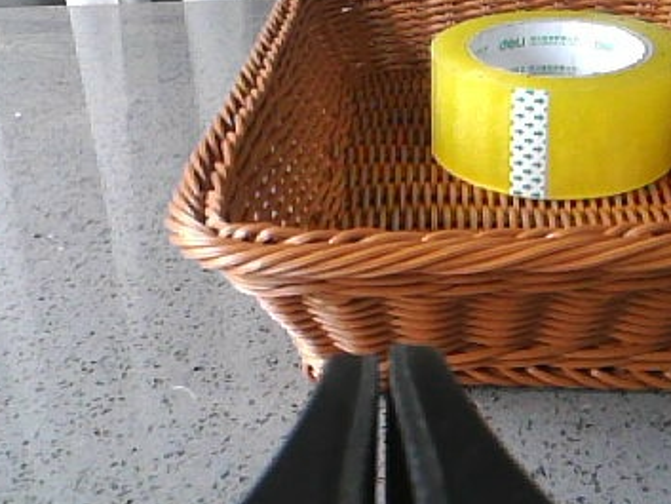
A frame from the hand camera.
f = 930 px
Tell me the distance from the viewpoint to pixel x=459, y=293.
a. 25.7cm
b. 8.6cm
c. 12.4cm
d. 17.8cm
a

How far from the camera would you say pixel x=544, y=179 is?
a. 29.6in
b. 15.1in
b

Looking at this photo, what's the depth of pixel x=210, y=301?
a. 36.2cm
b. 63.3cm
a

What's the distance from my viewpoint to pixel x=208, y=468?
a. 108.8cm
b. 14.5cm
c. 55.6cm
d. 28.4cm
d

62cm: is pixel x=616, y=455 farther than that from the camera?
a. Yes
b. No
b

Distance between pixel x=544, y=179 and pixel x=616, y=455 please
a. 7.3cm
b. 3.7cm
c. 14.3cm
c

